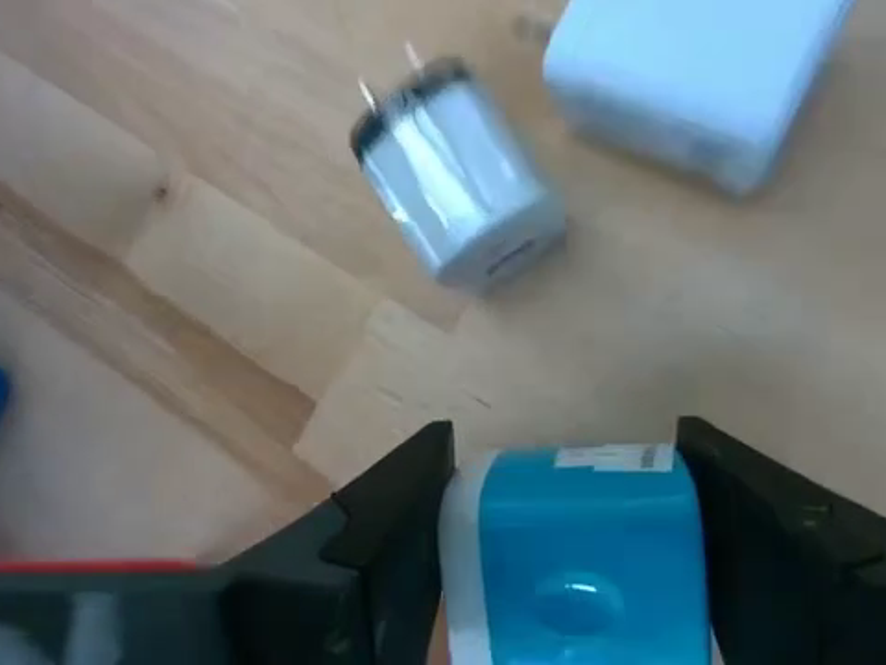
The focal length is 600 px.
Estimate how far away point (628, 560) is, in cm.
7.5
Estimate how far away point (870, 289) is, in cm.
11.0
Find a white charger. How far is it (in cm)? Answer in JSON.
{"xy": [680, 74], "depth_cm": 9.7}
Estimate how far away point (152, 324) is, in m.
0.154
